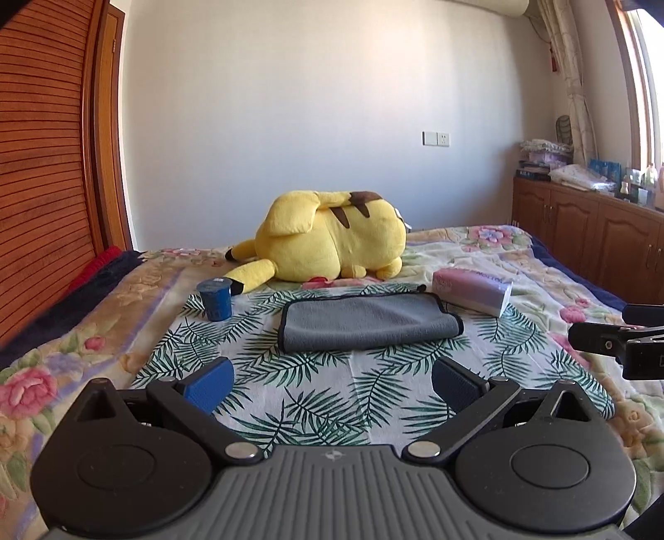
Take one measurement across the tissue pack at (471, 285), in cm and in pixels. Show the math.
Actual size ≈ 7.3 cm
Edges: (465, 309), (475, 271)
Size in the image = √((475 − 465)² + (309 − 271)²) = 39 px
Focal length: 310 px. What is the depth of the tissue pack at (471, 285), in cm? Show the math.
Distance = focal length × actual size ÷ size in the image = 310 × 7.3 ÷ 39 = 58.0 cm
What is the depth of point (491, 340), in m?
0.444
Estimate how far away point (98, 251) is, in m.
0.707
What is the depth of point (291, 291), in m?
0.639
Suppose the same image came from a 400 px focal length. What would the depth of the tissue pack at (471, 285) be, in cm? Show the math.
Distance = focal length × actual size ÷ size in the image = 400 × 7.3 ÷ 39 = 74.9 cm
